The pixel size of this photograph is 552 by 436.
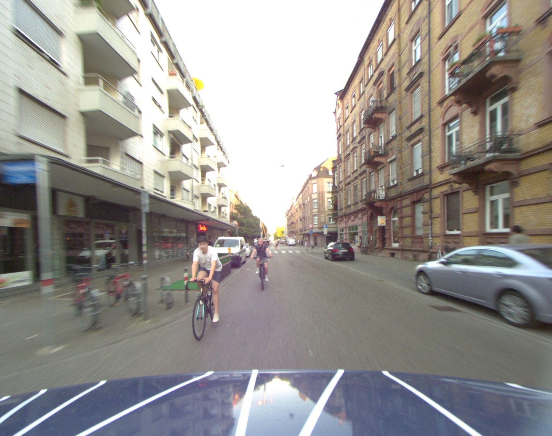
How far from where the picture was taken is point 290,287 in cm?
928

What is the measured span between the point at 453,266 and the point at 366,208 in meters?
18.6

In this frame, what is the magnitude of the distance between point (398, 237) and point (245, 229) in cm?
4469

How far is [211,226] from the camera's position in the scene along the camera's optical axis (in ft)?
98.2

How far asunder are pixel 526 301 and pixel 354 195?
25056mm

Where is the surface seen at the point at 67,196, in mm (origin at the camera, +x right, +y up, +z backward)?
(-7357, 751, -8455)

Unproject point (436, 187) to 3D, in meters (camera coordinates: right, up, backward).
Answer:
(8.60, 1.55, -14.74)

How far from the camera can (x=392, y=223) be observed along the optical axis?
2023 cm

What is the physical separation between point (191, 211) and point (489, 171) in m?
14.8

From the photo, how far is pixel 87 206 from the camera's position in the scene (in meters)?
9.53

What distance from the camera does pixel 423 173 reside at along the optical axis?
16.3 metres

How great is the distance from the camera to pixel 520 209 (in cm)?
1004

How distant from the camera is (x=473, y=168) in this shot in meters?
11.1

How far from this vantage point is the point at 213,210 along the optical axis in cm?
2992

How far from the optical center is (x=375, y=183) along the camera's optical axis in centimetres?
2319

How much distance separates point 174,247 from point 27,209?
11.5 metres

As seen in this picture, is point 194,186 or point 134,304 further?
point 194,186

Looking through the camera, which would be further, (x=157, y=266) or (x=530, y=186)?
(x=157, y=266)

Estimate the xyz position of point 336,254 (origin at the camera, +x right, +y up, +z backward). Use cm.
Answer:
(423, -267, -1850)

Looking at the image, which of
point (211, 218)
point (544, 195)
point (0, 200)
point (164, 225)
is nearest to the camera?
point (0, 200)

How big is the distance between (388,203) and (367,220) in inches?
195

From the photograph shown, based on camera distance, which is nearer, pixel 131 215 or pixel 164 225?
pixel 131 215

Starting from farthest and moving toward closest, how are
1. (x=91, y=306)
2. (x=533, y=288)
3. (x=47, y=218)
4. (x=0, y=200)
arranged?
(x=47, y=218) → (x=0, y=200) → (x=533, y=288) → (x=91, y=306)
